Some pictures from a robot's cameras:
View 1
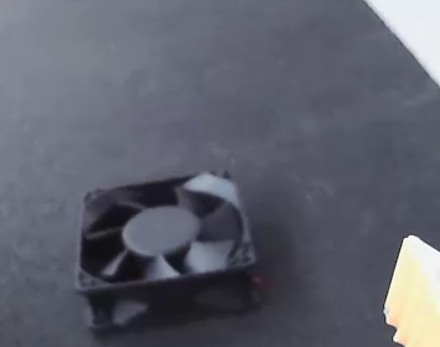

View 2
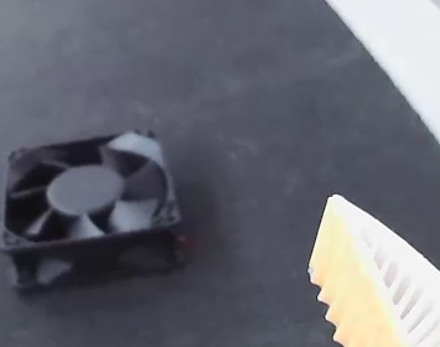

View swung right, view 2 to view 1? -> No.
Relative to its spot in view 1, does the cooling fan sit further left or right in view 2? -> Left.
